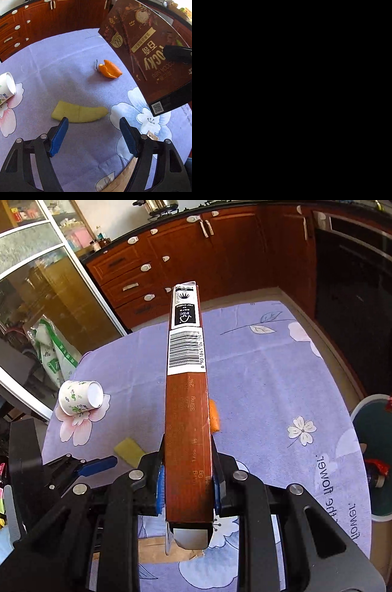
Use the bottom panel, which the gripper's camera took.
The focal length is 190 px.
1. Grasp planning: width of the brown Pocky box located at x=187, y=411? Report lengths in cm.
2.3 centimeters
